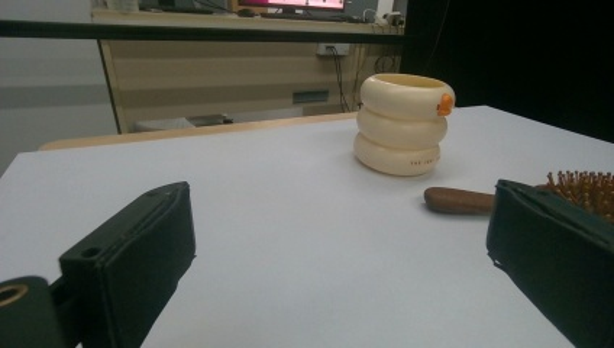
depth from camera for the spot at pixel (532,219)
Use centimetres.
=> ~7.3 centimetres
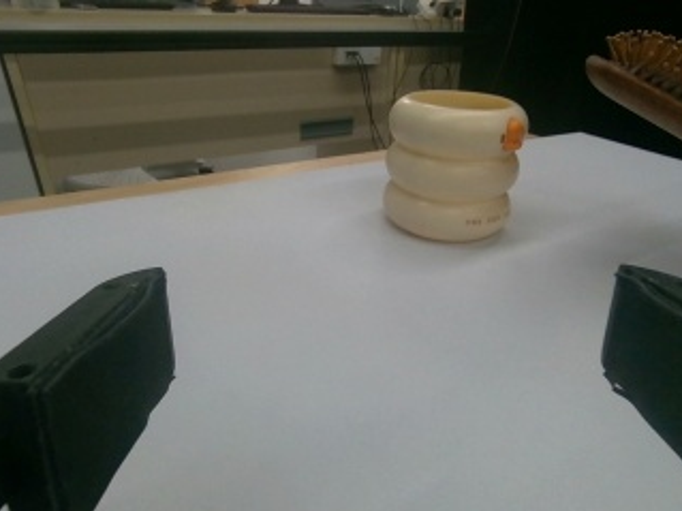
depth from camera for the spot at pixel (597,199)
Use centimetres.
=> ~45.3 centimetres
